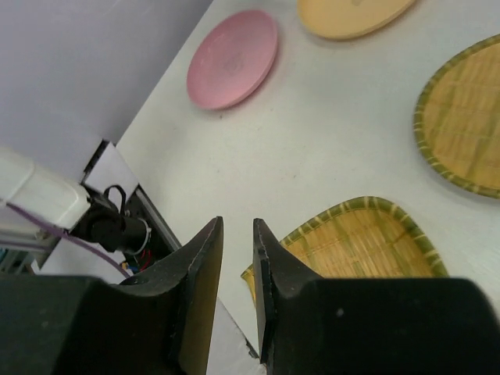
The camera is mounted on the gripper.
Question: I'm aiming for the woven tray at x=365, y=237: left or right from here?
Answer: right

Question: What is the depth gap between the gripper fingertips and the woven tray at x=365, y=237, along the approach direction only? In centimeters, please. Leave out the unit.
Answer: 9.2

